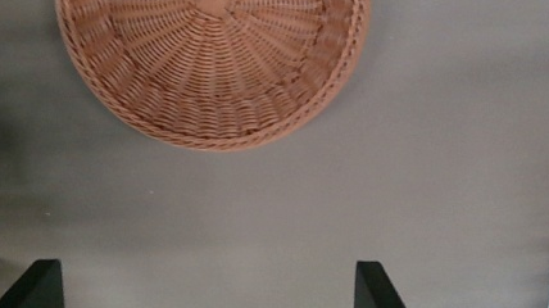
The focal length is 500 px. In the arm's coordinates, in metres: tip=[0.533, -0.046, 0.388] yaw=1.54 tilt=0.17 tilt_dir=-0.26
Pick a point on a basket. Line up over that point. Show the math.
Basket: pixel (212, 7)
Spot straight below the gripper: (249, 41)
Offset right in the picture: about -0.037 m
Offset up in the picture: about 0.035 m
Picture right, in the arm's axes = (cos(yaw), sin(yaw)) = (cos(1.54), sin(1.54)) = (0.031, 1.000)
Picture up, in the arm's axes = (-sin(yaw), cos(yaw)) = (-1.000, 0.031)
Move = offset right * picture right + offset up * picture up = -0.037 * (0.031, 1.000) + 0.035 * (-1.000, 0.031) = (-0.036, -0.036) m
New position = tip + move = (0.533, -0.046) + (-0.036, -0.036) = (0.497, -0.082) m
Distance to move = sqrt((-0.036)^2 + (-0.036)^2) = 0.051 m
Already lined up (within 0.02 m)? 0.051 >= 0.02, so no
